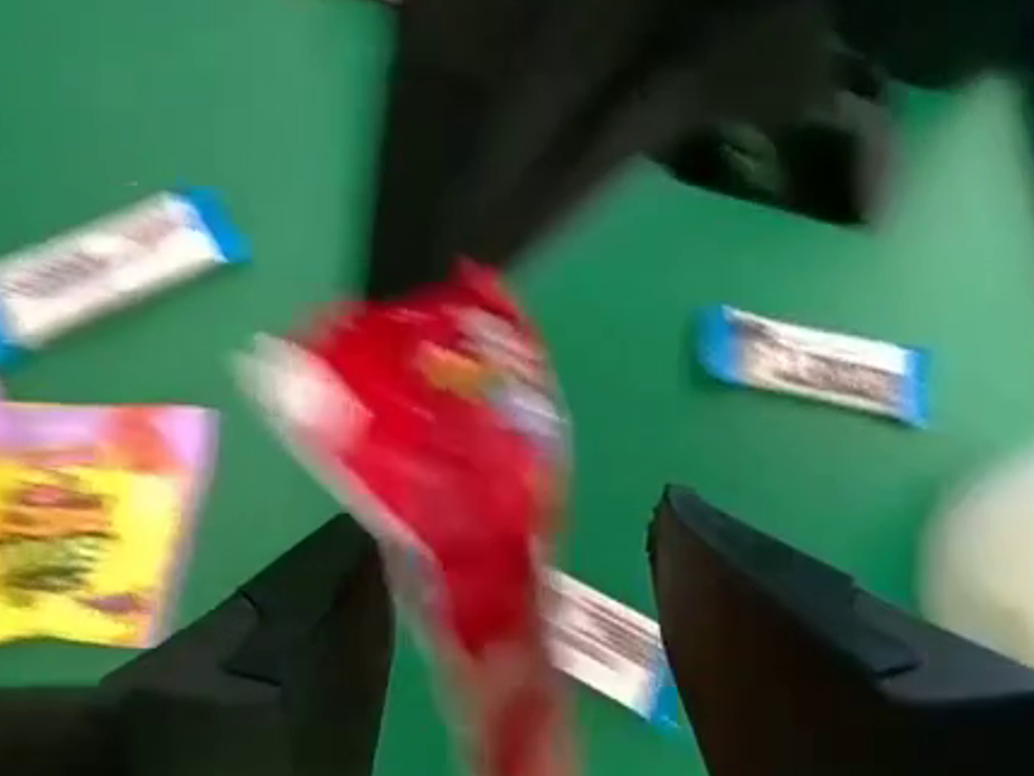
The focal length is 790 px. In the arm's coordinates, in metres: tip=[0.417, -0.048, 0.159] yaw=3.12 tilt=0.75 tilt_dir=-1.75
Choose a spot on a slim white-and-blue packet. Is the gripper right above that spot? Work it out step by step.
Slim white-and-blue packet: at (849, 372)
Spot straight below the gripper: (418, 623)
Gap right in the picture: about 0.169 m
Gap up in the picture: about 0.098 m
Picture right, in the arm's axes = (cos(yaw), sin(yaw)) = (cos(3.12), sin(3.12)) = (-1.000, 0.022)
Picture up, in the arm's axes = (-sin(yaw), cos(yaw)) = (-0.022, -1.000)
Move = gap right * picture right + gap up * picture up = 0.169 * (-1.000, 0.022) + 0.098 * (-0.022, -1.000) = (-0.171, -0.094) m
New position = tip + move = (0.417, -0.048) + (-0.171, -0.094) = (0.246, -0.142) m
Length of the move = sqrt((-0.171)^2 + (-0.094)^2) = 0.195 m
Lined up (within 0.02 m)? 0.195 >= 0.02, so no
